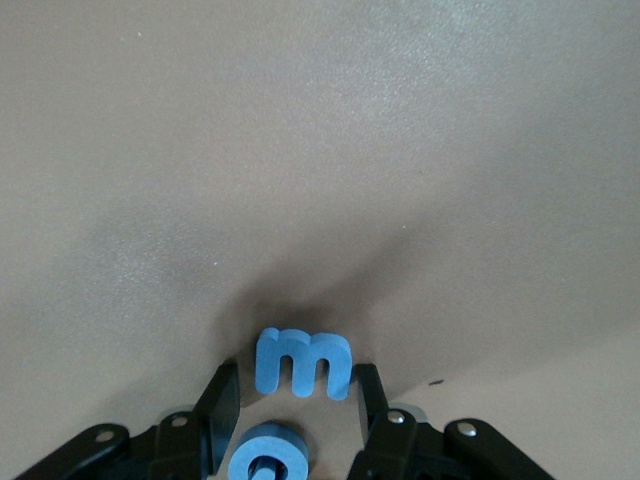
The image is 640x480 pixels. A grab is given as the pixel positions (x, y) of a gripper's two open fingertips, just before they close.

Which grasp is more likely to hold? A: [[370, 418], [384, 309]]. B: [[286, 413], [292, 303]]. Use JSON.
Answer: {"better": "B", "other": "misses"}

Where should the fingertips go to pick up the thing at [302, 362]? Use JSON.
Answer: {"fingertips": [[296, 414], [309, 305]]}

